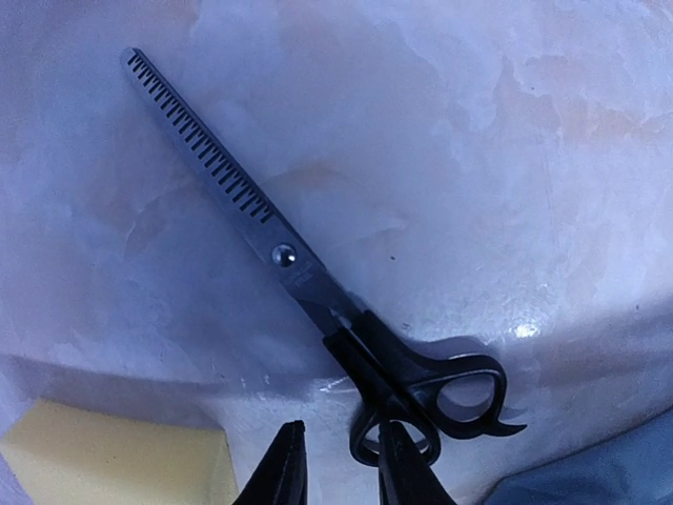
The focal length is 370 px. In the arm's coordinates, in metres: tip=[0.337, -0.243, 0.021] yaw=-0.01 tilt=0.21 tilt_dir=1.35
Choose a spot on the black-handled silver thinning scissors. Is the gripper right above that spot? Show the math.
Black-handled silver thinning scissors: pixel (398, 381)
Going straight down, the gripper lands at: (339, 406)
Offset right in the image ≈ 0.017 m
Offset up in the image ≈ 0.010 m
Image right, in the arm's axes = (cos(yaw), sin(yaw)) = (cos(-0.01), sin(-0.01)) = (1.000, -0.010)
Image up, in the arm's axes = (-sin(yaw), cos(yaw)) = (0.010, 1.000)
Move = offset right × image right + offset up × image up = 0.017 × (1.000, -0.010) + 0.010 × (0.010, 1.000) = (0.017, 0.010) m
Target = tip + move = (0.337, -0.243) + (0.017, 0.010) = (0.354, -0.233) m
Length of the move = √(0.017² + 0.010²) = 0.01972 m
Lined up (within 0.02 m)? 0.01972 < 0.02, so yes
